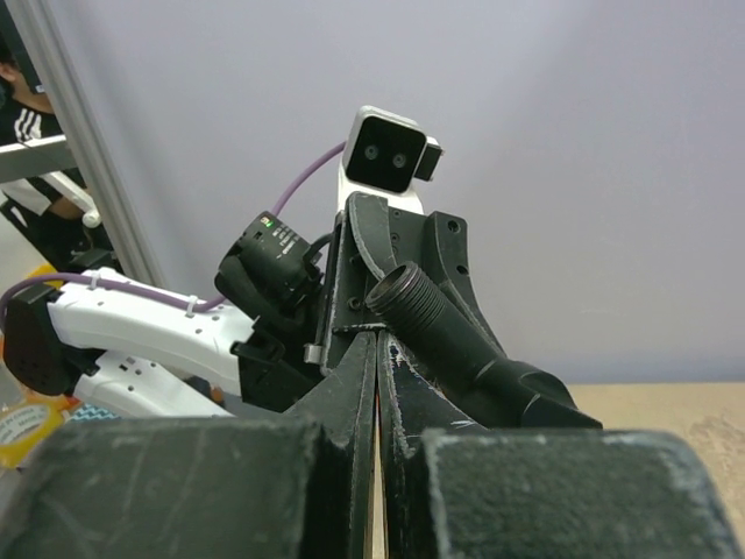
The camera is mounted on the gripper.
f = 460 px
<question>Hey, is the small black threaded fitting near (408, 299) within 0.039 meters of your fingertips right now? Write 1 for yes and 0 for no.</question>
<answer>1</answer>
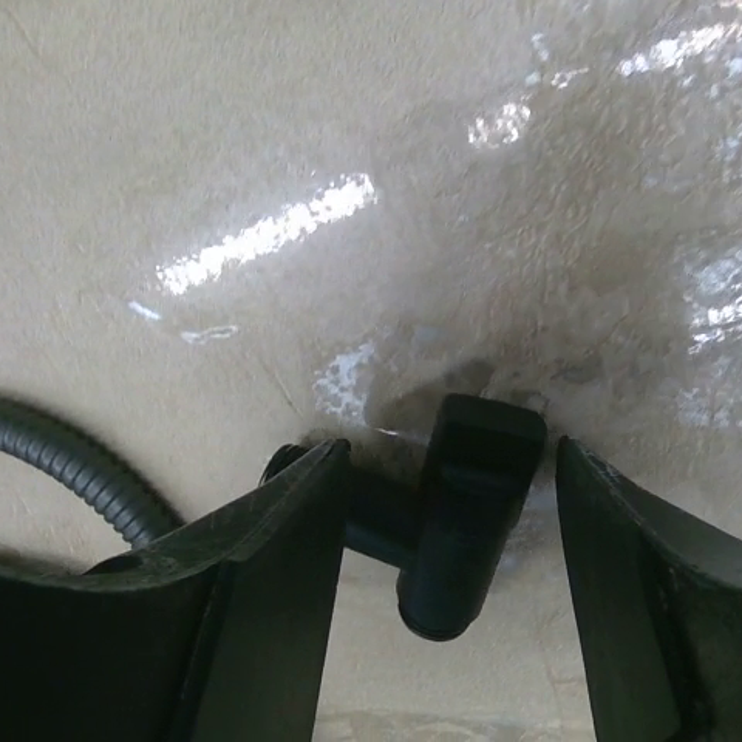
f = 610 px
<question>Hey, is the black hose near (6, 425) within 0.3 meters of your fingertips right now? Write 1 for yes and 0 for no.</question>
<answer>1</answer>
